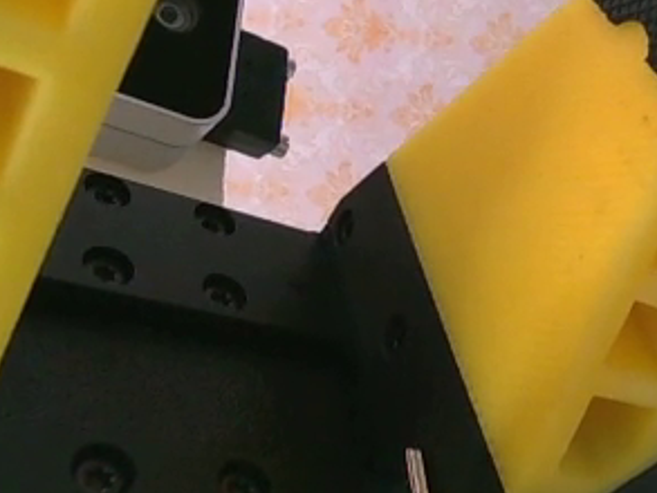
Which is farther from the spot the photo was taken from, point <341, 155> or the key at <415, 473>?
point <341, 155>
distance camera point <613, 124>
around 8.8 centimeters
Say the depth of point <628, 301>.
around 8.6 centimeters
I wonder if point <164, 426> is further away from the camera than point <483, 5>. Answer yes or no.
no
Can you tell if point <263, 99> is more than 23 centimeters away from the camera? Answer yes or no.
no
